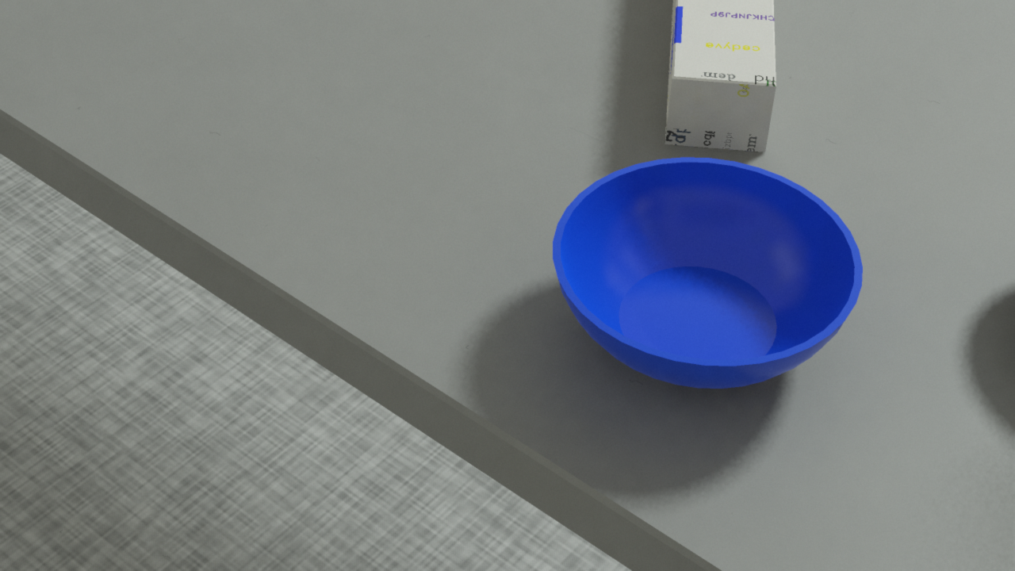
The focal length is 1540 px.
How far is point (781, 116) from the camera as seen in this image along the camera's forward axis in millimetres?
706

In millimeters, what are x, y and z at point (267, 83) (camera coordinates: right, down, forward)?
(-112, -94, 718)

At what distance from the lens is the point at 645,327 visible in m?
0.600

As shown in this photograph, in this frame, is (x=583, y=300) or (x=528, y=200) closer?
(x=583, y=300)

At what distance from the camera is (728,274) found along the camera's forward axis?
2.041ft

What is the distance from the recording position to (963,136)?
2.288 ft

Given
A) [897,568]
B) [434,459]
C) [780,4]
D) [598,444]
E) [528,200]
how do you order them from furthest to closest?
[434,459], [780,4], [528,200], [598,444], [897,568]

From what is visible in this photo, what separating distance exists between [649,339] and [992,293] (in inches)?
5.70

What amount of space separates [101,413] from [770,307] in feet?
3.678

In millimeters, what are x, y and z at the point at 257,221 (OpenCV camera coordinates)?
(-105, -27, 648)

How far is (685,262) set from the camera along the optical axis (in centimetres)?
62.6

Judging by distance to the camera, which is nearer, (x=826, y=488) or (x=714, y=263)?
(x=826, y=488)

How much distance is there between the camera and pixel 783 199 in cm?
61.3

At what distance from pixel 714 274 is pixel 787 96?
5.30 inches

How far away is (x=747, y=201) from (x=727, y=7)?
0.124m

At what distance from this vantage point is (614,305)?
606 mm

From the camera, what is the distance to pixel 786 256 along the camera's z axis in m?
0.614
